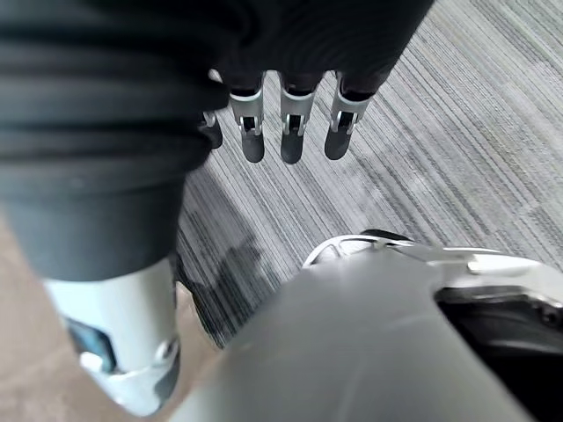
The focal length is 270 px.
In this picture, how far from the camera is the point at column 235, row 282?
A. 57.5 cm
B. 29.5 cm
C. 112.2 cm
A
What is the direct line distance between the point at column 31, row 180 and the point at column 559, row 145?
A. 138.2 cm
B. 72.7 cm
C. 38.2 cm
B
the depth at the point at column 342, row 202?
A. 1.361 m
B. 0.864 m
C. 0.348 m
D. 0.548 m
D
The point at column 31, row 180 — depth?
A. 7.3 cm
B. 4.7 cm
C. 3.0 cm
B
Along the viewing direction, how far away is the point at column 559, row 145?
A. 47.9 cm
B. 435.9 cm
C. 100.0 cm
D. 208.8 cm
A
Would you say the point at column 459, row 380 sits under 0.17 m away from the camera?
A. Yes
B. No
A
